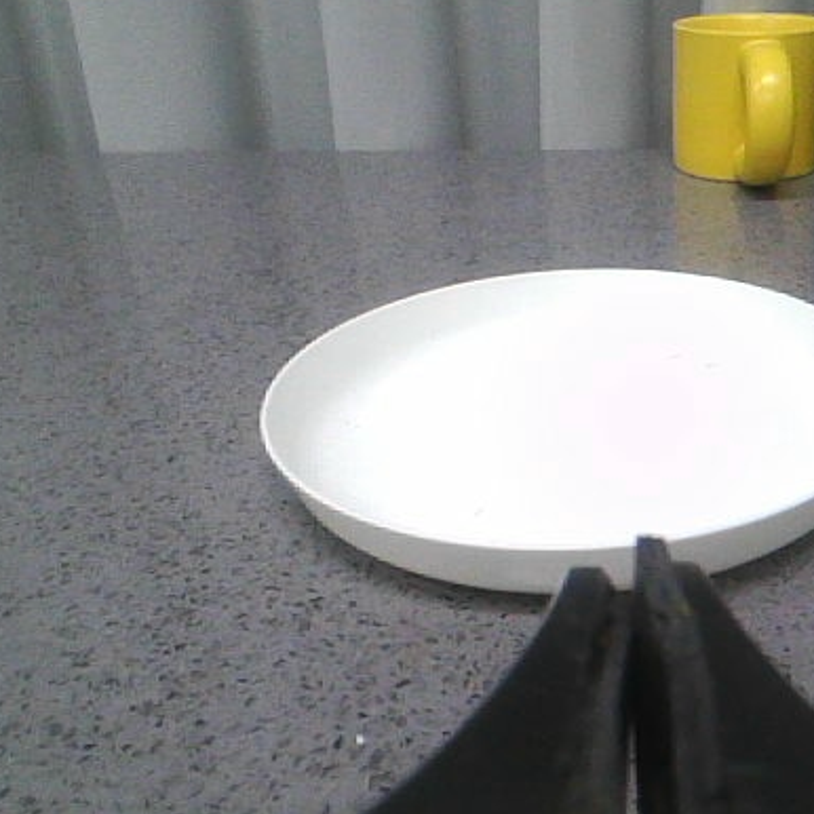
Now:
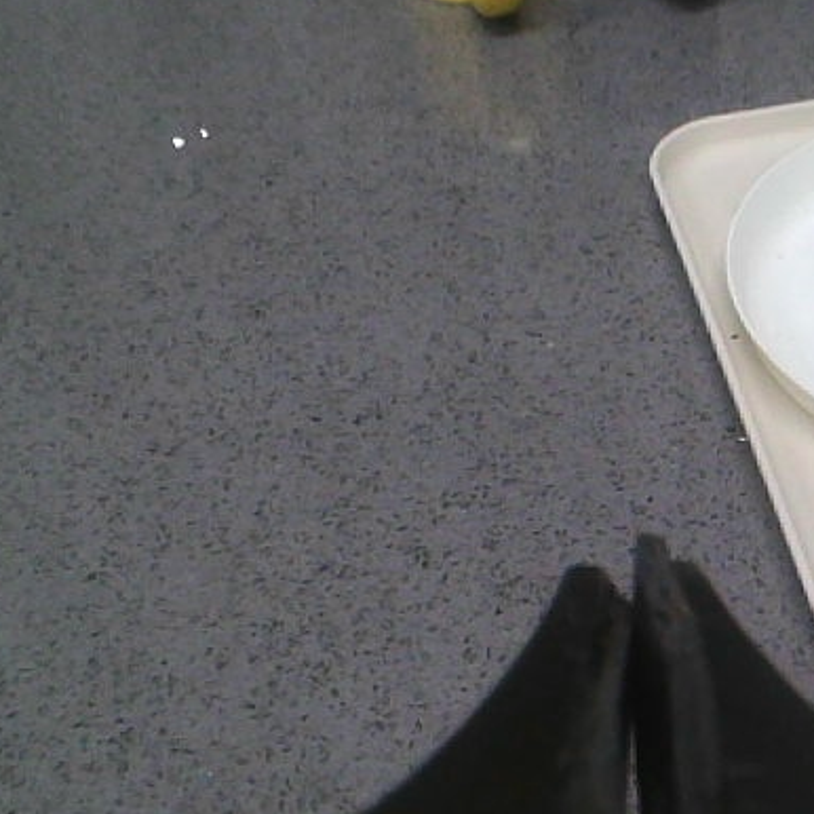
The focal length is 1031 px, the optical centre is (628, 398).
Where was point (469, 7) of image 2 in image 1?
[734, 182]
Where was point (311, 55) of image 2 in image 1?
[586, 199]
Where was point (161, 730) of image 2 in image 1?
[354, 601]
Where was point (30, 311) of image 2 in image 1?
[308, 316]
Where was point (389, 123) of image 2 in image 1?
[651, 239]
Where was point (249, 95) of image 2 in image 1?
[529, 216]
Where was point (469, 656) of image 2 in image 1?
hidden
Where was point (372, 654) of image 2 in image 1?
hidden
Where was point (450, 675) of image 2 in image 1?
hidden
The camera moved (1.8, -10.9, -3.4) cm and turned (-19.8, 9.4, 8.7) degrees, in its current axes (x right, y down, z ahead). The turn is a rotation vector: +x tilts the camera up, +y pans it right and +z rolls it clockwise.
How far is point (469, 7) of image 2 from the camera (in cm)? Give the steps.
Same point in image 1: (734, 182)
Lens distortion: small
Corrected for the turn = (734, 182) rotated by (19.8, -9.4, -8.7) degrees = (497, -239)
Disparity in y = -239 - 7 = -246 px
Pixels from centre = -239 - 398 = -637 px
Depth = (focal length * move down - pixels from centre * move ahead) / disparity = (1031 * (-10.9) - (-637) * (-3.4)) / (-246) = (-11237.9 - 2165.8) / (-246) = -13403.7 / (-246) = 54.5 cm
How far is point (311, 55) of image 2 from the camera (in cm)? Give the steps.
Same point in image 1: (586, 199)
Lens distortion: small
Corrected for the turn = (586, 199) rotated by (19.8, -9.4, -8.7) degrees = (329, -200)
Disparity in y = -200 - 55 = -255 px
Pixels from centre = -200 - 398 = -598 px
Depth = (focal length * move down - pixels from centre * move ahead) / disparity = (1031 * (-10.9) - (-598) * (-3.4)) / (-255) = (-11237.9 - 2033.2) / (-255) = -13271.1 / (-255) = 52.0 cm
